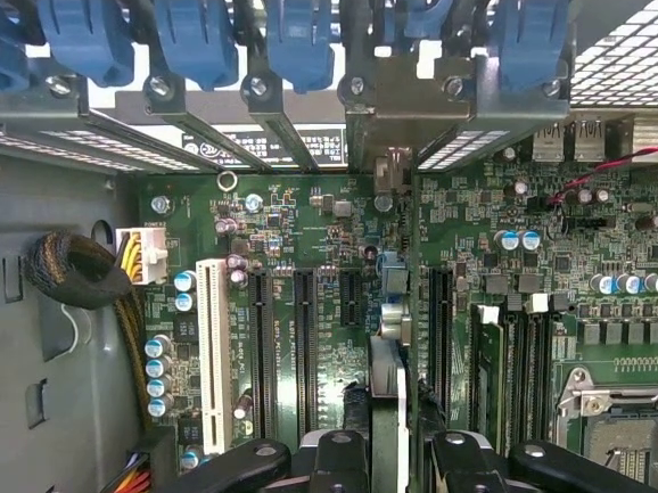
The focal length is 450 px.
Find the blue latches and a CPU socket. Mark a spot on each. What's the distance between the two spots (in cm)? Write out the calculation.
Blue latches: at (298, 40), depth ≈ 7.8 cm
CPU socket: at (639, 433), depth ≈ 21.3 cm
Difference in the image plane ≈ 18.8 cm
Depth difference = 21.3 - 7.8 = 13.5 cm
Distance = √(difference in the image plane² + depth difference²) = √(18.8² + 13.5²) = 23.1 cm
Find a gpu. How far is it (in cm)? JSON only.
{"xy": [389, 377], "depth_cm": 13.7}
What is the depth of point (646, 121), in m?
0.174
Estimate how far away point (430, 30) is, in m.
0.086
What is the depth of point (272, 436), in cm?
20.9
